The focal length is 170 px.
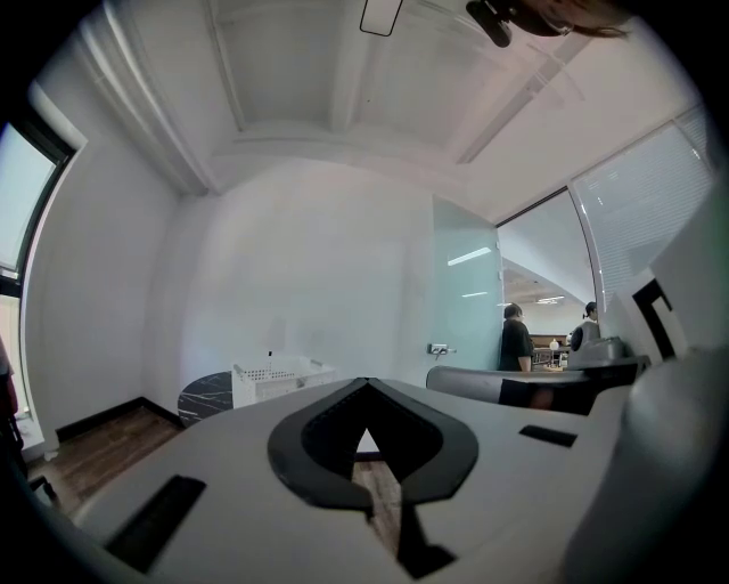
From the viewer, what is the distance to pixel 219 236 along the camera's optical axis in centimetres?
109.6

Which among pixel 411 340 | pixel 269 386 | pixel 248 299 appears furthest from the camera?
pixel 411 340

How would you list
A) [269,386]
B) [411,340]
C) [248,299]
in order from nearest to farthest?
1. [269,386]
2. [248,299]
3. [411,340]

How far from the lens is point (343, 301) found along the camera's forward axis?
4.040 feet

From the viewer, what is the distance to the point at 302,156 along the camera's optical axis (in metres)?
1.353

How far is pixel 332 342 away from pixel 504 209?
2.328 m

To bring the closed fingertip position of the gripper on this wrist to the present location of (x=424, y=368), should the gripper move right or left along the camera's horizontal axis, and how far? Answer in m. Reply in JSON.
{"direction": "right", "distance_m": 0.434}

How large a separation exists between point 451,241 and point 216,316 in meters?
1.980

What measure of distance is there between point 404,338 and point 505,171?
93.33 inches

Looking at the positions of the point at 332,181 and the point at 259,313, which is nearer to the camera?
the point at 259,313

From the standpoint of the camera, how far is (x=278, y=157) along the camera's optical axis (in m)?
1.276

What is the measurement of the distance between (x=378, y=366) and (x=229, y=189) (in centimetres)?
195.1

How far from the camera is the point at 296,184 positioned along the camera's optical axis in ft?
4.190

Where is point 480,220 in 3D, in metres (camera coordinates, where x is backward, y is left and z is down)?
(-1.511, -1.194, -0.747)

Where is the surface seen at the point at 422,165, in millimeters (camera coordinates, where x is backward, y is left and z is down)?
(-1730, -685, -1518)

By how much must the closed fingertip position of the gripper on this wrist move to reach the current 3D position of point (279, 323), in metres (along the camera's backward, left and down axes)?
(-0.750, 0.463, 0.110)

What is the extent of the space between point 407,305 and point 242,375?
1.149m

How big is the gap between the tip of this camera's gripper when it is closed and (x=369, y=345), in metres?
1.166

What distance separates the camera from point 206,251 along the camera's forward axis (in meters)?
1.062

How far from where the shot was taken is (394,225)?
1.396 metres

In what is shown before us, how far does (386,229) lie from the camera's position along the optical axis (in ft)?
4.516

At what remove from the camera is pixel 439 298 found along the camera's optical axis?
1.286 meters

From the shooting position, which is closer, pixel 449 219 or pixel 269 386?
pixel 269 386

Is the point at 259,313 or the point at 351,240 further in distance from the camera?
the point at 351,240

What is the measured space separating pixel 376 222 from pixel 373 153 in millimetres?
998

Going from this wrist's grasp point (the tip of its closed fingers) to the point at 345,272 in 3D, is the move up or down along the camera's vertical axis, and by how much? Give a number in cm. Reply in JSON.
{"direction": "up", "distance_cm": 20.7}

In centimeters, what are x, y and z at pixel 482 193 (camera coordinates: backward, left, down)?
(-179.3, -152.5, -129.1)
